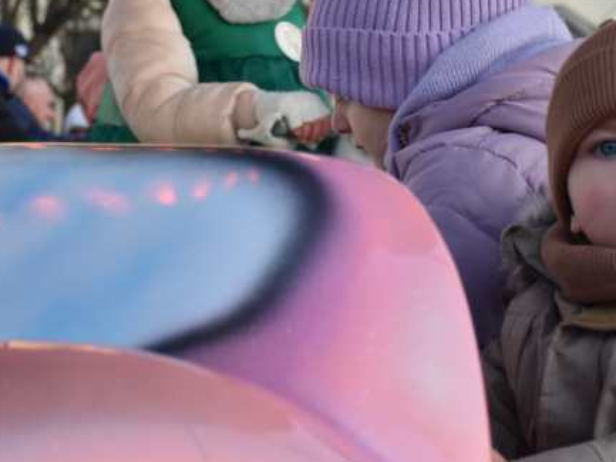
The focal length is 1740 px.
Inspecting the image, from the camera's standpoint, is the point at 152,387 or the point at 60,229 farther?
the point at 60,229

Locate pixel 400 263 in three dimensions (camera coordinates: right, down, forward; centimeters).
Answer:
(8, 3, 143)

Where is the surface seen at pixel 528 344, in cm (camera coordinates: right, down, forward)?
(24, 12, 188)

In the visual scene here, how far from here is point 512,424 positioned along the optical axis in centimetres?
191

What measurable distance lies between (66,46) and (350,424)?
37.1 ft

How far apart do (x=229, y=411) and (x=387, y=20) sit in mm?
1228

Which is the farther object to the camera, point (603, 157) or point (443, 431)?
point (603, 157)

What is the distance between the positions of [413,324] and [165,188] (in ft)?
0.84

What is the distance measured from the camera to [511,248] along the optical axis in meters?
1.97

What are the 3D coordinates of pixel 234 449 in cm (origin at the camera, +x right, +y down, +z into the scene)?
(-5, 14, 116)

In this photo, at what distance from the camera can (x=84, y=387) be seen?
115 centimetres

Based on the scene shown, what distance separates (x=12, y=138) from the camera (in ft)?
19.3

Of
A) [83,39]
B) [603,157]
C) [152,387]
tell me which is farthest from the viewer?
[83,39]

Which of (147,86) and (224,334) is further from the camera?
(147,86)

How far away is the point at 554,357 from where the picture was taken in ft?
5.92

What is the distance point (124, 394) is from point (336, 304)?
27 centimetres

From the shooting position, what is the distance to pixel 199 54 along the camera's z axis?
3439 millimetres

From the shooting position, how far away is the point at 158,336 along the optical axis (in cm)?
136

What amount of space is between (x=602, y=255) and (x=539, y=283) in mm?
183

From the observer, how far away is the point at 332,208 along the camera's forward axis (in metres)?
1.45

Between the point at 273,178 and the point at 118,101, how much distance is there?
191 cm

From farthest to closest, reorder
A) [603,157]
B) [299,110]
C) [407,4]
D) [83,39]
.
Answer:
[83,39]
[299,110]
[407,4]
[603,157]

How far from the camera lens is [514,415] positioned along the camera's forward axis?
75.3 inches
